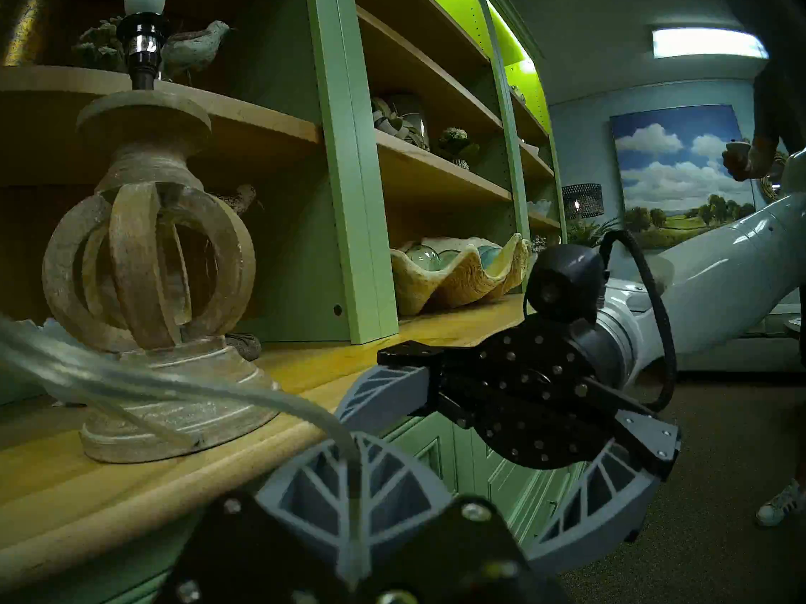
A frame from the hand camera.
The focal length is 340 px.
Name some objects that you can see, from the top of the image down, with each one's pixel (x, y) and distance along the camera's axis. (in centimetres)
1. bird figurine: [183, 52]; 42.7 cm
2. bird figurine: [245, 196]; 49.5 cm
3. black lamp shade: [582, 200]; 272.7 cm
4. green potted plant: [589, 233]; 256.5 cm
5. wooden lamp base: [152, 269]; 17.7 cm
6. giant clam shell bowl: [429, 274]; 73.5 cm

